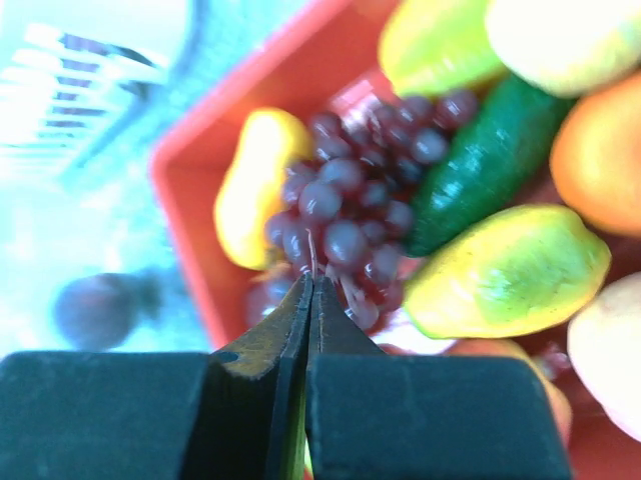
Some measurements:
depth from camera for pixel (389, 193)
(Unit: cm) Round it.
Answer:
Roughly 22 cm.
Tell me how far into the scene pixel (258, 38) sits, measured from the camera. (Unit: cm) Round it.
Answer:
Depth: 32 cm.
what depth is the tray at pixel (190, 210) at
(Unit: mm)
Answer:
Roughly 289 mm from the viewpoint.
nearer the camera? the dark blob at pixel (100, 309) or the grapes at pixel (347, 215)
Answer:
The grapes is closer.
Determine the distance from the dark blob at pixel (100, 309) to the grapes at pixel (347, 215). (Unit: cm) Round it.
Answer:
Just about 25 cm.
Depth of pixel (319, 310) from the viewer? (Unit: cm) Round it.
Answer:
Around 11 cm.
